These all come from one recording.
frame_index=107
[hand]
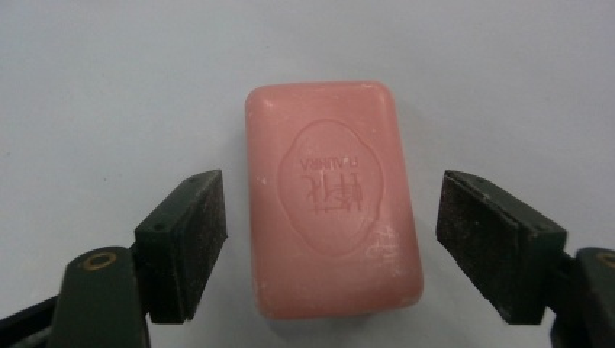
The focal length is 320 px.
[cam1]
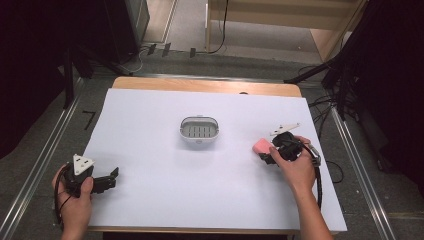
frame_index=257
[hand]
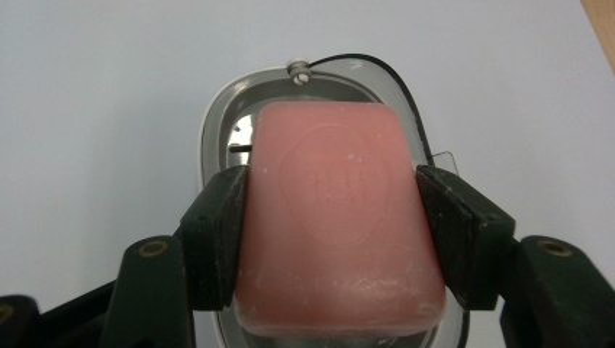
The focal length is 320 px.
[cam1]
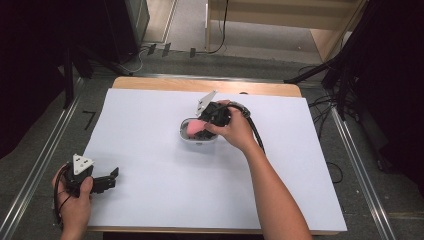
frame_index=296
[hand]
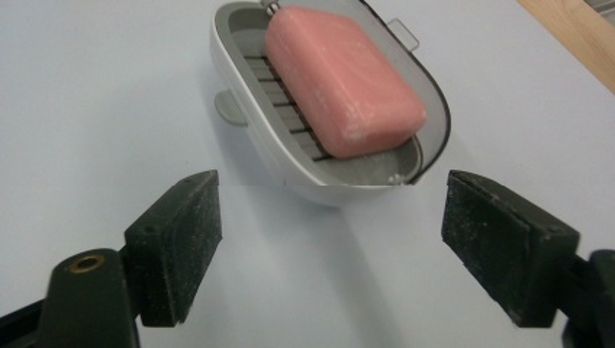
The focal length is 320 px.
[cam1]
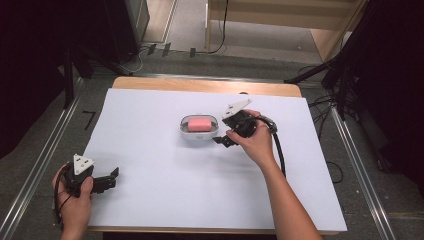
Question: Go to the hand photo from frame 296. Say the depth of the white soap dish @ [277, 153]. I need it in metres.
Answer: roughly 0.123 m

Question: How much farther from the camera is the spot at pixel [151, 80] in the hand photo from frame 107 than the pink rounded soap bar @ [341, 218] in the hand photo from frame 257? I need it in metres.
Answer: 0.052 m

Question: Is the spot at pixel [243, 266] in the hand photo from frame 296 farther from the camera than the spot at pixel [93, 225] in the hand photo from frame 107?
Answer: yes

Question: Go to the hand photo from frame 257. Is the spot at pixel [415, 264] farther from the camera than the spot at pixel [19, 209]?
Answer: no

